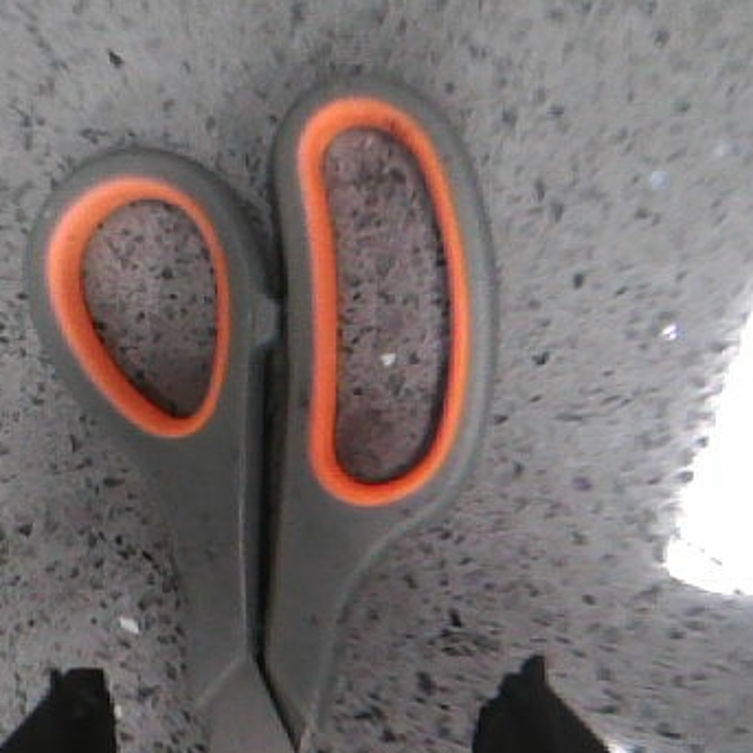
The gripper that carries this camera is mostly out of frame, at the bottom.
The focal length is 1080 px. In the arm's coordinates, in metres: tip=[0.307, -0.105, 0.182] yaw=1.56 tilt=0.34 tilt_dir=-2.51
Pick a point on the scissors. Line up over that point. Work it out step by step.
Scissors: at (273, 552)
Spot straight below the gripper: (373, 607)
Error right in the image ≈ -0.016 m
Error up in the image ≈ 0.010 m
Image right, in the arm's axes = (cos(yaw), sin(yaw)) = (cos(1.56), sin(1.56)) = (0.011, 1.000)
Image up, in the arm's axes = (-sin(yaw), cos(yaw)) = (-1.000, 0.011)
Move = error right × image right + error up × image up = -0.016 × (0.011, 1.000) + 0.010 × (-1.000, 0.011) = (-0.010, -0.016) m
Target = tip + move = (0.307, -0.105) + (-0.010, -0.016) = (0.297, -0.121) m
Distance to move = √((-0.010)² + (-0.016)²) = 0.019 m
Lined up before the move (within 0.02 m)? 0.019 < 0.02, so yes
